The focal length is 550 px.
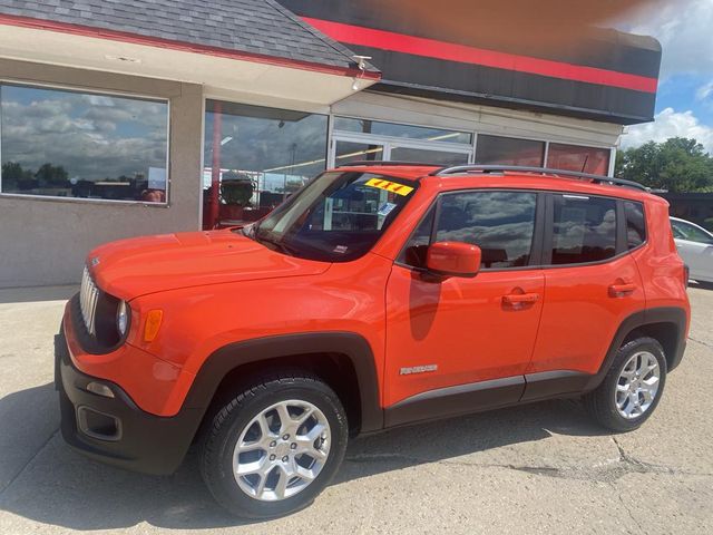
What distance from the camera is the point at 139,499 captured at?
2791 mm

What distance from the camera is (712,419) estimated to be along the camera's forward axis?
4.26m

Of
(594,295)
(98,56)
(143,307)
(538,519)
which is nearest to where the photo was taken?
(143,307)

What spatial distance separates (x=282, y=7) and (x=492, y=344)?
5932 mm

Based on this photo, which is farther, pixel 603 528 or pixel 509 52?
pixel 509 52

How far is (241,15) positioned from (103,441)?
5712 millimetres

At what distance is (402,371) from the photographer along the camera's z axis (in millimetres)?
2877

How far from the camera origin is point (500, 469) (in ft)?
10.9

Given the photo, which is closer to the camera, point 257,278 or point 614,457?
point 257,278

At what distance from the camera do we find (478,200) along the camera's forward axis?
3230mm

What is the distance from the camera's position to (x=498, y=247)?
10.6 ft

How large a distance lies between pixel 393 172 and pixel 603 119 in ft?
27.3

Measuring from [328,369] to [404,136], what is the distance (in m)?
6.88

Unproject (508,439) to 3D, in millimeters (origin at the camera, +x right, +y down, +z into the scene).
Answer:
(1027, 1162, 3727)

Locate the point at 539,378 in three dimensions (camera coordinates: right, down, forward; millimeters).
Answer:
(1127, 682, 3395)

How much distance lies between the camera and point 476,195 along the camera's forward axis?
322 centimetres

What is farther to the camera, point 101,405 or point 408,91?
point 408,91

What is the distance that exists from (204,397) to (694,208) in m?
31.2

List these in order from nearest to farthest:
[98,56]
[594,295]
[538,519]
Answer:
[538,519] < [594,295] < [98,56]

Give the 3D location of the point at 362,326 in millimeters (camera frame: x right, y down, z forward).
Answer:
(30, 286, 2697)

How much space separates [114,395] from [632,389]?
339 centimetres

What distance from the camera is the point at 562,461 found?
11.4 ft

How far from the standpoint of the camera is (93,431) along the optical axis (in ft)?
8.29
